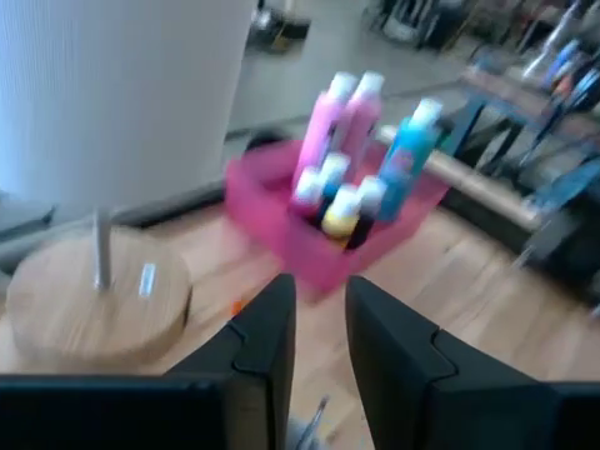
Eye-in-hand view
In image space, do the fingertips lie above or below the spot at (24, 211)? Below
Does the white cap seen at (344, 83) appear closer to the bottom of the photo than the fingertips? Nope
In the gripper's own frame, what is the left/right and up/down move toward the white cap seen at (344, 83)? Right by 6.1 centimetres and up by 5.4 centimetres
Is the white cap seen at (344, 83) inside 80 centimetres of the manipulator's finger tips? Yep
